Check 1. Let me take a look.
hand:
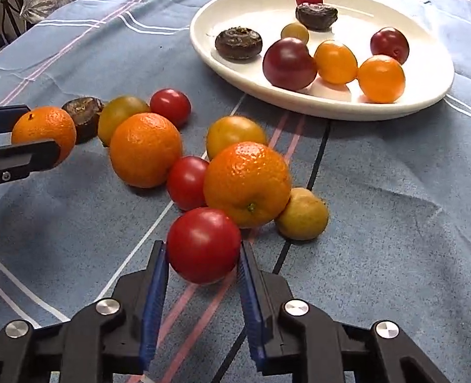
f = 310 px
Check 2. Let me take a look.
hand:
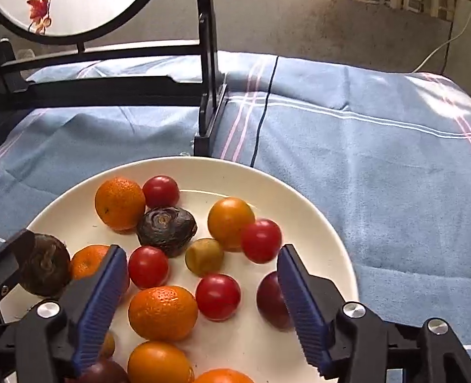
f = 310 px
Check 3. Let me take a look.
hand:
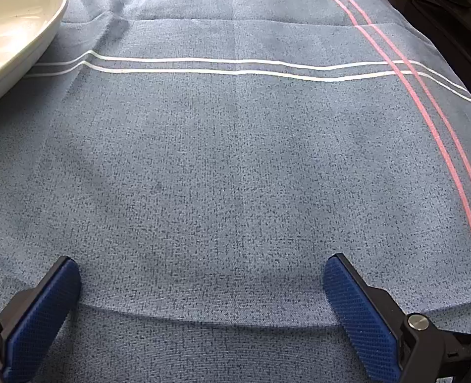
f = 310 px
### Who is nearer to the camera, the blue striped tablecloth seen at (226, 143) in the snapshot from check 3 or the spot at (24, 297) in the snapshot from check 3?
the spot at (24, 297) in the snapshot from check 3

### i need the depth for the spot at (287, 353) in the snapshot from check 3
97 mm

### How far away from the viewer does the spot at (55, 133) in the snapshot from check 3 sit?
143 mm

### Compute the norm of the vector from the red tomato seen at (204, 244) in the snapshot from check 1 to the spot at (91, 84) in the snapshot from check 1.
235 mm

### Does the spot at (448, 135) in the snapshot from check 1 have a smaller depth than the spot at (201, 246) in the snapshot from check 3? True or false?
false

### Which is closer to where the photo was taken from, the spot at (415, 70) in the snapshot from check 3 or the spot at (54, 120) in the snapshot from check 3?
the spot at (54, 120) in the snapshot from check 3

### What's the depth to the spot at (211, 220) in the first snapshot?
115 mm

